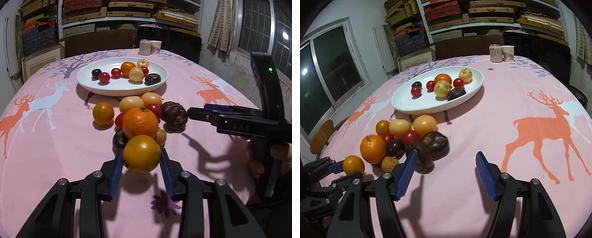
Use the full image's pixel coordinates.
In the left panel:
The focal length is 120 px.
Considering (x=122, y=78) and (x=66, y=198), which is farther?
(x=122, y=78)

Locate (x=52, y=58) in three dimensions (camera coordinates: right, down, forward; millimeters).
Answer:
(-1052, -705, 935)

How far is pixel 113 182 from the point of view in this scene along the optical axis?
6.9 cm

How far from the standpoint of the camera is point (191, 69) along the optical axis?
49.1 cm

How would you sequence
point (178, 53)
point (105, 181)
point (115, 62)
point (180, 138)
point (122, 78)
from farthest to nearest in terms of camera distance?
point (178, 53) > point (115, 62) > point (122, 78) > point (180, 138) > point (105, 181)

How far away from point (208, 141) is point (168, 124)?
0.258ft

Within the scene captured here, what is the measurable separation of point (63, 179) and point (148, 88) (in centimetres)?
21.8

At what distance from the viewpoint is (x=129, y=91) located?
0.746 ft

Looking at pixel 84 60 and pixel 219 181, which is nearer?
pixel 219 181

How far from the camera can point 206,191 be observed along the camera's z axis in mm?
62

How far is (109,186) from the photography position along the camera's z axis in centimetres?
6.4

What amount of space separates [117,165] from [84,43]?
4.889 feet

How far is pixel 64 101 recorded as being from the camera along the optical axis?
0.237m

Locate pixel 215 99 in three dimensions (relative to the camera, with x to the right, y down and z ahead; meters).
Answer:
(0.204, -0.058, 0.309)

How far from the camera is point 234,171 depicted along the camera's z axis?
0.140 m

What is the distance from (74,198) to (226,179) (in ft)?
0.615

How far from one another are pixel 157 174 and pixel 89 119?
151mm

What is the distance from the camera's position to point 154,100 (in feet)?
0.744

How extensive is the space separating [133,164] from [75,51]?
4.909 feet

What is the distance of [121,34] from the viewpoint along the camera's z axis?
1.156m

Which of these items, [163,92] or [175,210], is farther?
[163,92]

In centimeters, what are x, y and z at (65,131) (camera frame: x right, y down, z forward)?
(-13.8, 2.1, 17.2)

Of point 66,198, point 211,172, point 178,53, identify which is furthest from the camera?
point 178,53
